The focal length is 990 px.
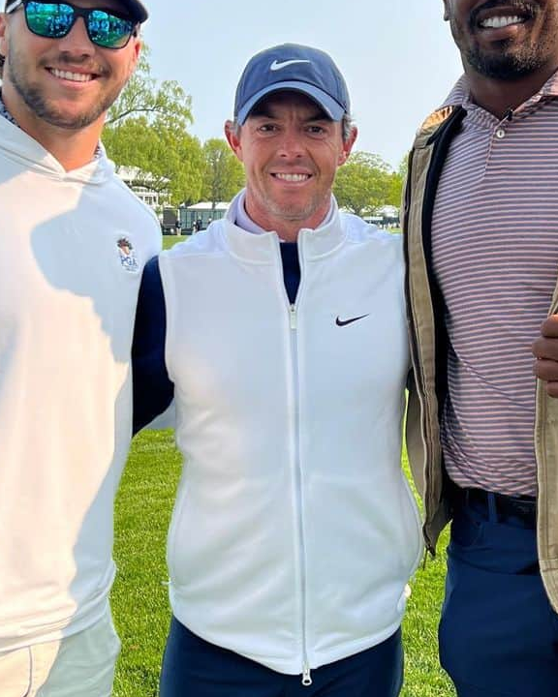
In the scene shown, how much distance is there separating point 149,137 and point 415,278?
50625mm

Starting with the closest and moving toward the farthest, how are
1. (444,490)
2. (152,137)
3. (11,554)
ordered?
1. (11,554)
2. (444,490)
3. (152,137)

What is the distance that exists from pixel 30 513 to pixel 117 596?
420 cm

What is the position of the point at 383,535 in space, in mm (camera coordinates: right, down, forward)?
(277, 499, 2594)

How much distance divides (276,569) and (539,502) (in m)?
0.69

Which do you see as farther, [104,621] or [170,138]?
[170,138]

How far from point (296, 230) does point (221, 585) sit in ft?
3.23

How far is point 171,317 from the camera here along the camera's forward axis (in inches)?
105

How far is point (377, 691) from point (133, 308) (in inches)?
47.6

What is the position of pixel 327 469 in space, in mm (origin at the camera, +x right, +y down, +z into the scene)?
(127, 316, 2540)

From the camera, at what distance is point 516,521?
257 cm

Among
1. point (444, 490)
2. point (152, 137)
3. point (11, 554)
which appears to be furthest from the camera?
point (152, 137)

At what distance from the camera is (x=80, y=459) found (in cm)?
250

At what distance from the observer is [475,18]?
107 inches

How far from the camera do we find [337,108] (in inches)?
109

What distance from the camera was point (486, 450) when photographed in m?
2.64

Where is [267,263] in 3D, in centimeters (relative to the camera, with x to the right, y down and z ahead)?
(-3, -22, 268)

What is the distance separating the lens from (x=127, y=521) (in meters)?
8.14

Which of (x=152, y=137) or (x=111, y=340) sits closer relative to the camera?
(x=111, y=340)

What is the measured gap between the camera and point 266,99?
2748mm

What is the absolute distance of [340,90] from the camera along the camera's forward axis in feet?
9.27

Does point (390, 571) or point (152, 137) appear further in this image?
point (152, 137)

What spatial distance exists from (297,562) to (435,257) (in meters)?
0.94
